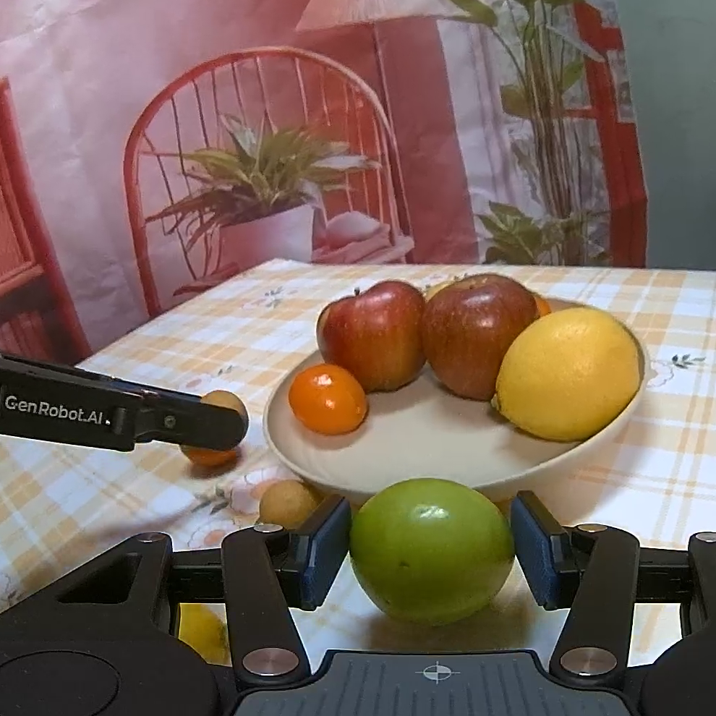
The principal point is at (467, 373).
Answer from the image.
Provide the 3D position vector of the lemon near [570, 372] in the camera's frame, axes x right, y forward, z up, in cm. 5.6, 21.1, 0.2
